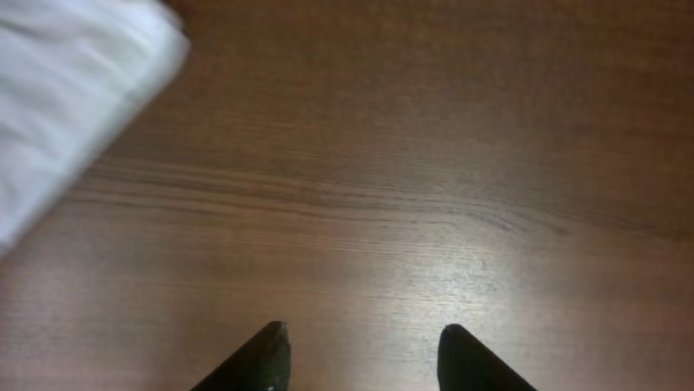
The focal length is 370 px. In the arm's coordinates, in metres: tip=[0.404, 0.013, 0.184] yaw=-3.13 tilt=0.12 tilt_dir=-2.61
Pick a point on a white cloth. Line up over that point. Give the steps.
White cloth: pixel (93, 52)
Going straight down, the gripper lands at: (338, 157)
Gap right in the image ≈ -0.154 m
Gap up in the image ≈ 0.072 m
Image right, in the arm's axes = (cos(yaw), sin(yaw)) = (cos(-3.13), sin(-3.13)) = (-1.000, -0.012)
Image up, in the arm's axes = (-sin(yaw), cos(yaw)) = (0.012, -1.000)
Move = gap right × image right + gap up × image up = -0.154 × (-1.000, -0.012) + 0.072 × (0.012, -1.000) = (0.155, -0.070) m
Target = tip + move = (0.404, 0.013) + (0.155, -0.070) = (0.559, -0.057) m
Length of the move = √(0.155² + (-0.070)²) = 0.170 m
Lined up before moving (within 0.02 m)? 0.170 ≥ 0.02, so no
